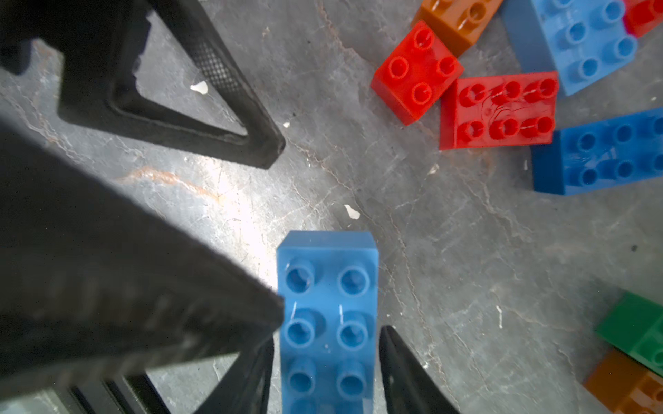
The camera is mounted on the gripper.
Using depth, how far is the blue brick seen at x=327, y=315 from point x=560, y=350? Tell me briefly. Roughly 18.3 centimetres.
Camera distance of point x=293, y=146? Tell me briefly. Looks like 14.2 centimetres.
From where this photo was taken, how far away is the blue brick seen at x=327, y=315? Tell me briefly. It's roughly 7.4 centimetres from the lens.
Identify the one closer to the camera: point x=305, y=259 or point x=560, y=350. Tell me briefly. Point x=305, y=259 is nearer.
